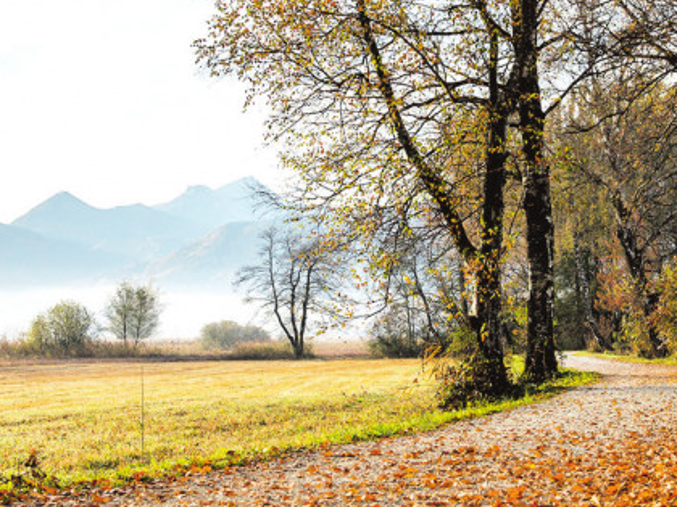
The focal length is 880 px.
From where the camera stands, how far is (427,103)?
13073mm

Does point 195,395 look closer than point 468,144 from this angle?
No

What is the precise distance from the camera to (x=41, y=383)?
27569mm

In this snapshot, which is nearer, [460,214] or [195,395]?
[460,214]

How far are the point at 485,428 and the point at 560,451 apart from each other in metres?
2.09

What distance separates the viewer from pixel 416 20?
1316 cm

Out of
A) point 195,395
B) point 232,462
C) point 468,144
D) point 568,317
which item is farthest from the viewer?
point 568,317

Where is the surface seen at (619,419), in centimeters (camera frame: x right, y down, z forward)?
(331, 194, 1033)

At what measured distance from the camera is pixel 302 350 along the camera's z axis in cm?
5214

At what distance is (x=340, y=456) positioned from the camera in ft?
29.9

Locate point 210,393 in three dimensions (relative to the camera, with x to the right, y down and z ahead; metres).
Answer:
(-3.29, 3.60, 22.98)

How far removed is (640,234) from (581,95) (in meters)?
9.52

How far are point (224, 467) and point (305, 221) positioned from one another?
530 centimetres

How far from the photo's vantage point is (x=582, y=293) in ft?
110

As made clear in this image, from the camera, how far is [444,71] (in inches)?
523

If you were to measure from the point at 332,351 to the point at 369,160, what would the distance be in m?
41.2

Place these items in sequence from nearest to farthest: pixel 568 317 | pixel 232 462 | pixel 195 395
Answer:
1. pixel 232 462
2. pixel 195 395
3. pixel 568 317

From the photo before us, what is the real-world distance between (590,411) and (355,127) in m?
5.22

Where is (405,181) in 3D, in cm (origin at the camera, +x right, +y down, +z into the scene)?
(102, -110, 1316)

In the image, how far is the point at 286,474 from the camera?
26.6 ft

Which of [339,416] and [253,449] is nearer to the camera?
[253,449]

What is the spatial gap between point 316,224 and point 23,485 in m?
6.56

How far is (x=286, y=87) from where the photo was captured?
43.2 ft
